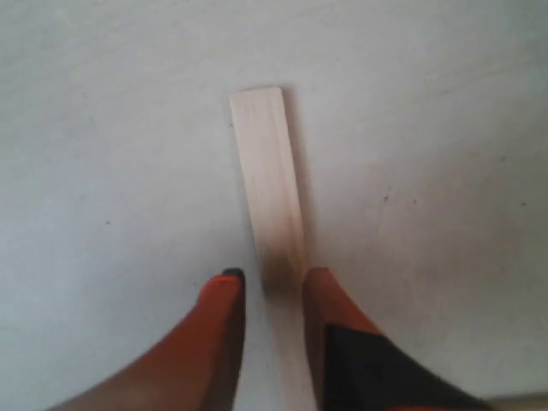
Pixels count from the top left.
Operator: Now find how far the surface at [262, 297] is from the surface at [96, 342]. A rough figure will do. Reply in plain English.
Robot: Straight-line distance, the surface at [96, 342] to the surface at [262, 297]: 56 millimetres.
Operator: distance from camera to the surface at [78, 44]? A rough figure will do. Use a full sentence.
Robot: The surface at [78, 44] sits 138 millimetres from the camera.
Operator: Give me the depth of the surface at [142, 84]. A rough figure will do. Use a full sentence.
Robot: The distance from the camera to the surface at [142, 84] comes out to 140 millimetres.
Operator: distance from camera to the surface at [262, 297]? A rough figure will do. Use a full sentence.
Robot: The surface at [262, 297] sits 147 millimetres from the camera.
Operator: How far is the surface at [537, 339] from me, looking through this camera? A rough figure will do. Use a full sentence.
Robot: The distance between the lens and the surface at [537, 339] is 162 millimetres.
